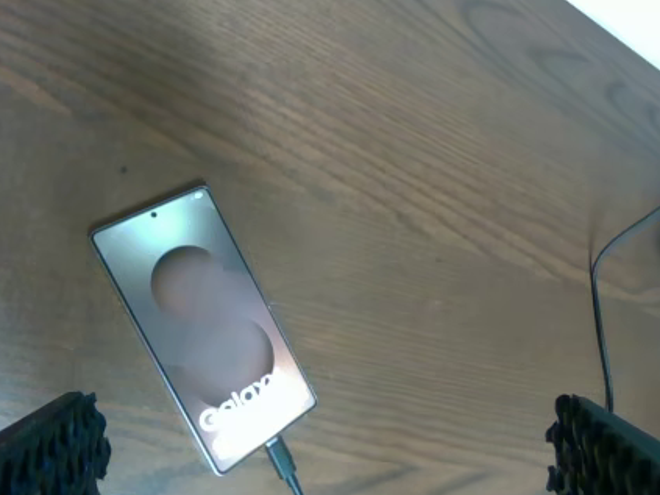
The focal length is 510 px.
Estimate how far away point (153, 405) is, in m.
0.293
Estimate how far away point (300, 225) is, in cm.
36.5
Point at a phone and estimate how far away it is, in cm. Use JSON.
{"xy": [170, 256], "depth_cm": 30.5}
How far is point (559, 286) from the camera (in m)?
0.504
